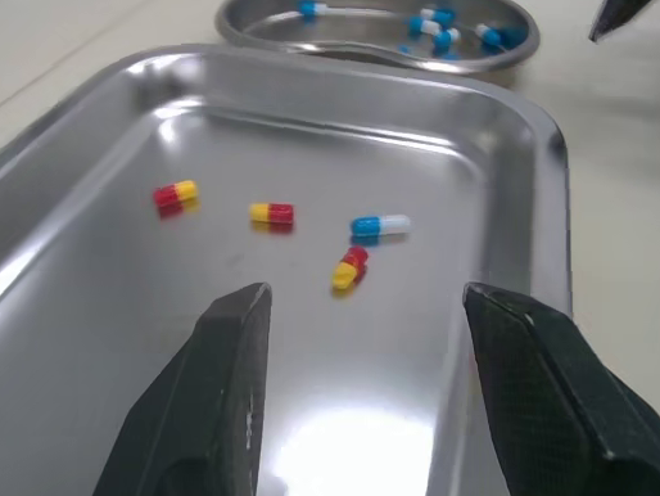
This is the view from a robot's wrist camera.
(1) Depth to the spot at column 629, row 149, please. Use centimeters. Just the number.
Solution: 23.1
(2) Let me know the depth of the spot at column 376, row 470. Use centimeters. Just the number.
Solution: 13.4
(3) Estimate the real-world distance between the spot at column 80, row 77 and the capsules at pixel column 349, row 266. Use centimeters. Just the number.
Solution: 21.6
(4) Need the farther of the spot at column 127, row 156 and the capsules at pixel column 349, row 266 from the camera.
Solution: spot at column 127, row 156
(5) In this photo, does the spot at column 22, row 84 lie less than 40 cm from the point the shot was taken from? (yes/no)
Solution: yes
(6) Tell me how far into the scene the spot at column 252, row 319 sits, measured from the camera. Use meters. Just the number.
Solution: 0.087
